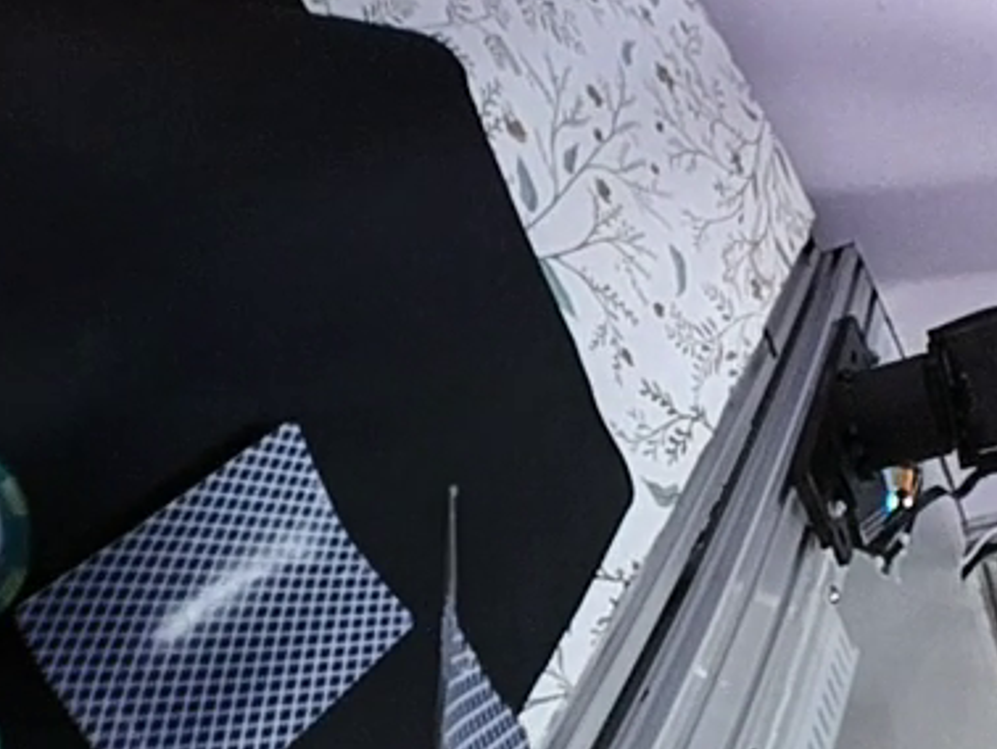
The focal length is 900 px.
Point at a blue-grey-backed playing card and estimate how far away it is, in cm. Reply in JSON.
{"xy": [220, 626], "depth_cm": 19.7}
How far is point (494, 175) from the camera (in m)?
0.277
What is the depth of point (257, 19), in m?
0.228
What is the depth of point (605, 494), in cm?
31.3
